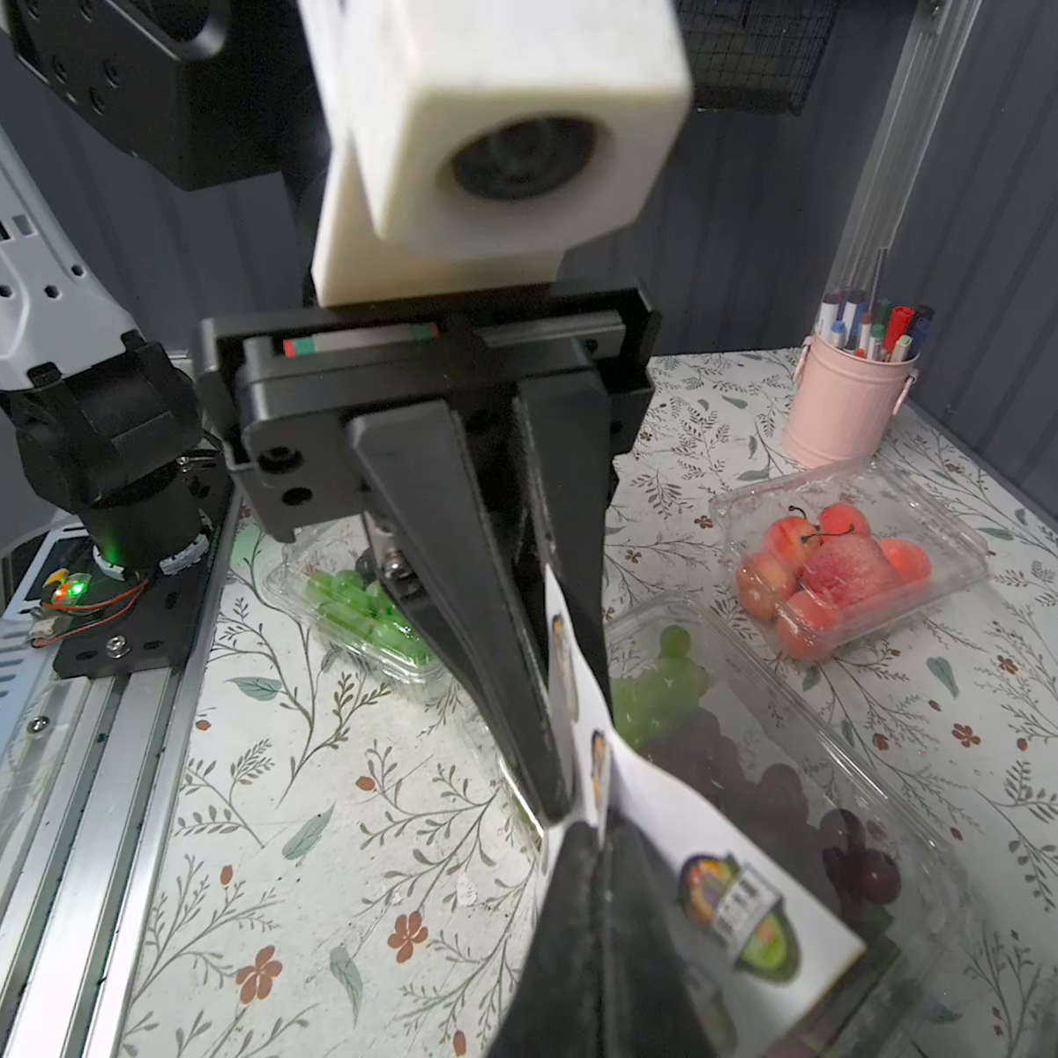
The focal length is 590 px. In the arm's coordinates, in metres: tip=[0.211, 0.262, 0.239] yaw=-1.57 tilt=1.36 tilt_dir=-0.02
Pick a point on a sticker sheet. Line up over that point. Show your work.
Sticker sheet: pixel (658, 797)
Going straight down, the gripper lands: below the image
Offset right in the image: about 0.006 m
Offset up in the image: about 0.004 m
Image right, in the arm's axes = (cos(yaw), sin(yaw)) = (cos(-1.57), sin(-1.57)) = (0.001, -1.000)
Image up, in the arm's axes = (-sin(yaw), cos(yaw)) = (1.000, 0.001)
Move = offset right * image right + offset up * image up = 0.006 * (0.001, -1.000) + 0.004 * (1.000, 0.001) = (0.004, -0.006) m
New position = tip + move = (0.211, 0.262) + (0.004, -0.006) = (0.215, 0.256) m
Length of the move = sqrt(0.004^2 + (-0.006)^2) = 0.007 m
Already lined up (within 0.02 m)? 0.007 < 0.02, so yes
